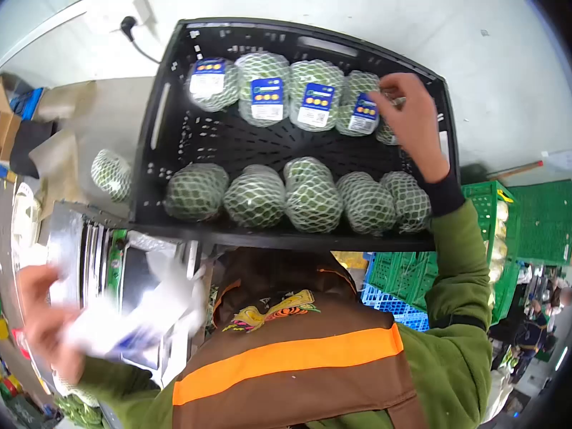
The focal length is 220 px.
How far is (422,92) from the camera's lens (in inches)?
8.85

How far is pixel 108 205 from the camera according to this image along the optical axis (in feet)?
1.716

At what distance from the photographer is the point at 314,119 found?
0.430m

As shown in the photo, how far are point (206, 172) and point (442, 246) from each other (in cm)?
41.5

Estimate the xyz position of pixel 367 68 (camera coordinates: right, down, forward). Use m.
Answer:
(0.191, -0.324, 0.387)

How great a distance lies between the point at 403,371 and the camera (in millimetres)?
138

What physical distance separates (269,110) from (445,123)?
1.308 feet

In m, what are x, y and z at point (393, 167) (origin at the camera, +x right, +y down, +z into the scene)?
(0.311, -0.131, 0.562)

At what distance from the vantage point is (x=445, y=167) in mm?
241

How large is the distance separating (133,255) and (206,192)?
1.063ft

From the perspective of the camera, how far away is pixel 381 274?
1225 millimetres

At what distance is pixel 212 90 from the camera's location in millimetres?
348

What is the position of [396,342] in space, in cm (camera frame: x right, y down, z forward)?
(11.3, 12.8, 17.2)

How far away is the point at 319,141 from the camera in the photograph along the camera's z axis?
1.749 feet

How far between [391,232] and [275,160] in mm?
313

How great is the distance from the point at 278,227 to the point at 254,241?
12.1cm

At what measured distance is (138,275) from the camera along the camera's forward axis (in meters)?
0.459
